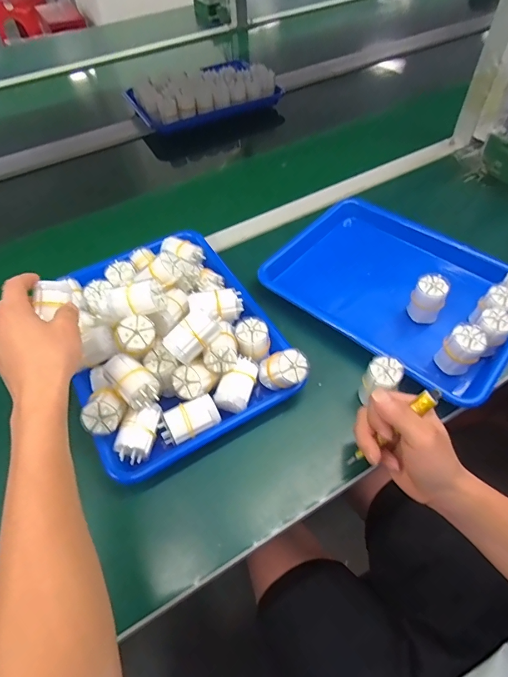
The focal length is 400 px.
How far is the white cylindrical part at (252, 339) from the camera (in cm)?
48.6
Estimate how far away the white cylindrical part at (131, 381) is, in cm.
43.8
